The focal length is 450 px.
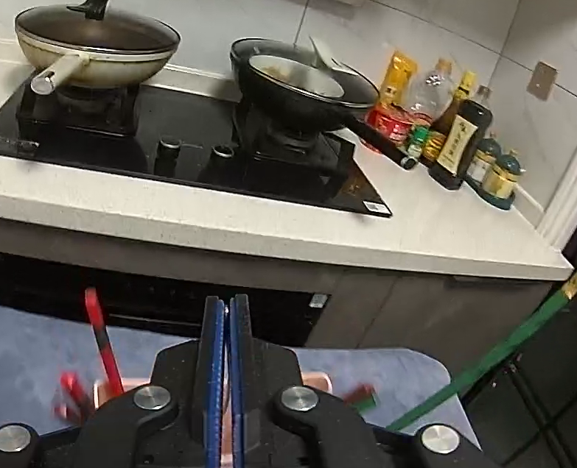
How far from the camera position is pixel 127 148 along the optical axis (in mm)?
734

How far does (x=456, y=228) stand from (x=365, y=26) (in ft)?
1.907

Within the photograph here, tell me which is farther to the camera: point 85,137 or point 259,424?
point 85,137

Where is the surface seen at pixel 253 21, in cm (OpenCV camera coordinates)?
(-7.7, -52.2, 102.8)

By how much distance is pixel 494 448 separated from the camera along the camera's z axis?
1.183 metres

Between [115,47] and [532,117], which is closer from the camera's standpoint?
[115,47]

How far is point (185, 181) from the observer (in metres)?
0.710

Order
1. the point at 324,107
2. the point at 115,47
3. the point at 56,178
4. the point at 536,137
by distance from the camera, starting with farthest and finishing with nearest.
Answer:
the point at 536,137 → the point at 324,107 → the point at 115,47 → the point at 56,178

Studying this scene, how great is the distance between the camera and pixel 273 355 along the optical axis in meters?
0.105

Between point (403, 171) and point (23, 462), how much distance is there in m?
1.095

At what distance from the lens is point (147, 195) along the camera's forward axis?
2.135 ft

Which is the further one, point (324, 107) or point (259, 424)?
point (324, 107)

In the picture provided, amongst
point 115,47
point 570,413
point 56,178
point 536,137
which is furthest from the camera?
point 536,137

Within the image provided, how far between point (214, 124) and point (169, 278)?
0.383 m

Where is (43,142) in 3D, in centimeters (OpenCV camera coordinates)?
(-40.0, -14.6, 65.3)

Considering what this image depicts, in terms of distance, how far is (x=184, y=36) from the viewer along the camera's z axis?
1010mm

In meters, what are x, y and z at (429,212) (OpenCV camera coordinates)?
(0.302, -0.042, 0.936)

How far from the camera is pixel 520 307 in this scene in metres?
1.023

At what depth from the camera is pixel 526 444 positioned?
106.3 centimetres

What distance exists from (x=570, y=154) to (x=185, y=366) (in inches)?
46.67

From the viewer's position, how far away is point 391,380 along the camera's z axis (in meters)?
0.585

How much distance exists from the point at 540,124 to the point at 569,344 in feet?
1.946

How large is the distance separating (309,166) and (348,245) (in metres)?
0.236
